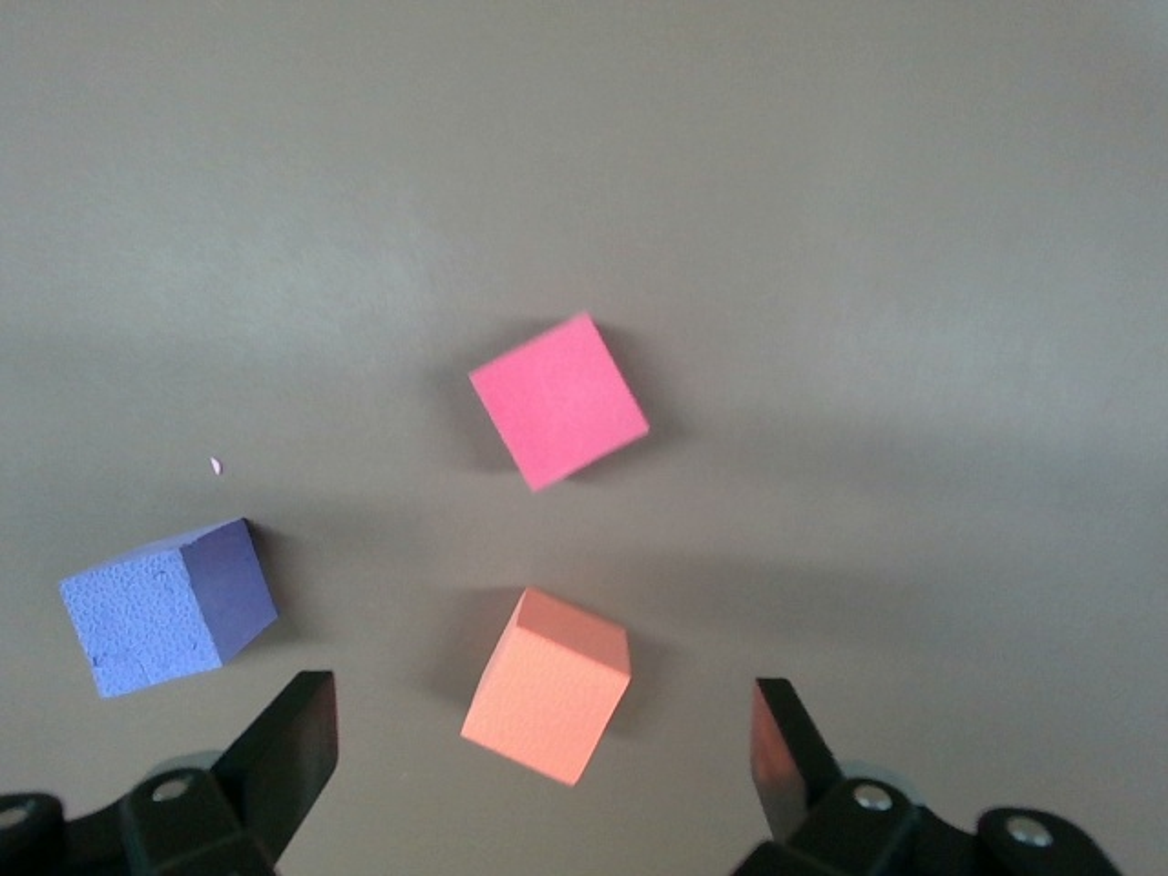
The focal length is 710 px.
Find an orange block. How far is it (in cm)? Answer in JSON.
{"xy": [548, 688], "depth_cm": 32.5}
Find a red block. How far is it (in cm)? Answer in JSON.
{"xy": [559, 400], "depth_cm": 31.1}
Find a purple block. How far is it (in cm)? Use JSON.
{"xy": [168, 606], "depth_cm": 32.1}
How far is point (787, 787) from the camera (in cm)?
12.4
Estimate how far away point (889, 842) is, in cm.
9.5
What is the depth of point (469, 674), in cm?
38.9
